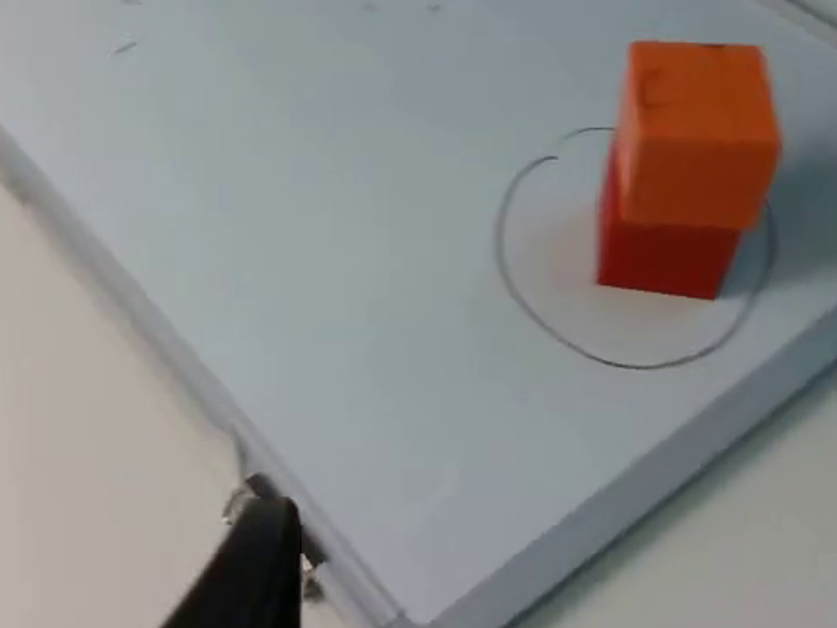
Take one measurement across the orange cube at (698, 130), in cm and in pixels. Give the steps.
Real size ≈ 7.0 cm
Endpoints: (694, 226), (702, 45)
Size in the image = √((702 − 694)² + (226 − 45)²) = 181 px
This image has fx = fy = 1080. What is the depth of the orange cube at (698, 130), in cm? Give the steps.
Depth = focal length × real size ÷ size in the image = 1080 × 7.0 ÷ 181 = 41.8 cm
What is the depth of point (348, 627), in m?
0.398
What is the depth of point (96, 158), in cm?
54.9
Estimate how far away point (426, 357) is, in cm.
46.4
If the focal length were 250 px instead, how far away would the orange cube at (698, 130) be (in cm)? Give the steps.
Depth = focal length × real size ÷ size in the image = 250 × 7.0 ÷ 181 = 9.7 cm
